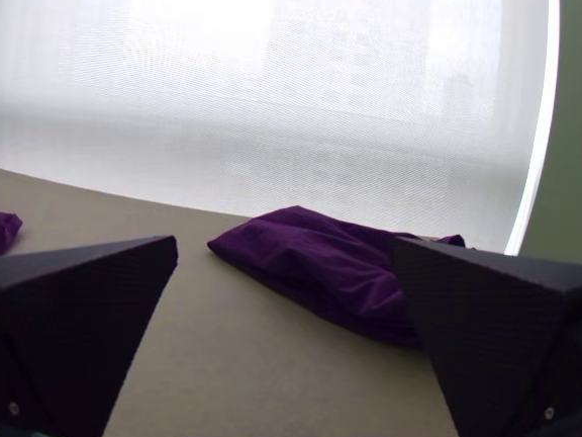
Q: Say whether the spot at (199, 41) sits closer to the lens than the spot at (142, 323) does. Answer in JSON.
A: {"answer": false}
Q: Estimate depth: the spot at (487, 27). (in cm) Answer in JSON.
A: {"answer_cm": 53.8}
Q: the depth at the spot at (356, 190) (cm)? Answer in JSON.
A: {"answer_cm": 65.8}
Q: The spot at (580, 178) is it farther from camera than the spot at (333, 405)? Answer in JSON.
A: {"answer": true}
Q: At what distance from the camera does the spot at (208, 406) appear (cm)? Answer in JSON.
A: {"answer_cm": 21.8}
